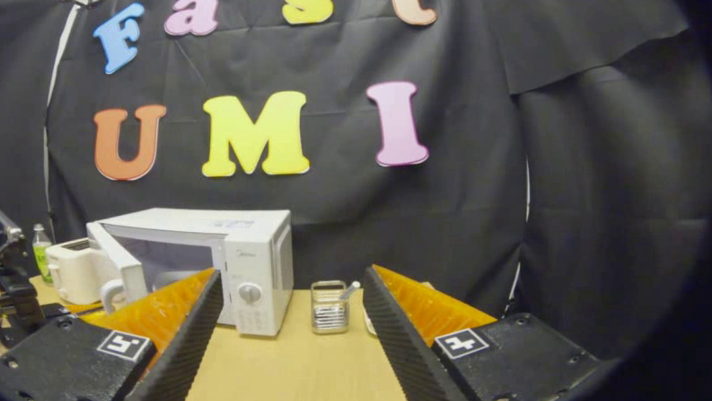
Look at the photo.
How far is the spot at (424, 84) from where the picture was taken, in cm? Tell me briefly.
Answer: The depth of the spot at (424, 84) is 82.8 cm.
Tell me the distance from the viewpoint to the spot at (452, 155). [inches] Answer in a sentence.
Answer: Relative to the camera, the spot at (452, 155) sits at a depth of 34.5 in.
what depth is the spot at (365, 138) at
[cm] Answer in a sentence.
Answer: Measured from the camera, the spot at (365, 138) is 83.5 cm away.
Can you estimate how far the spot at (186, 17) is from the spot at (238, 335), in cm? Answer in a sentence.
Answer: The actual distance between the spot at (238, 335) and the spot at (186, 17) is close to 116.6 cm.
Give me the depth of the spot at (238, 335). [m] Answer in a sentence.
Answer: Looking through the camera, the spot at (238, 335) is about 0.488 m away.
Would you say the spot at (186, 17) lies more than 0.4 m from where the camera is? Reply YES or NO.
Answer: YES
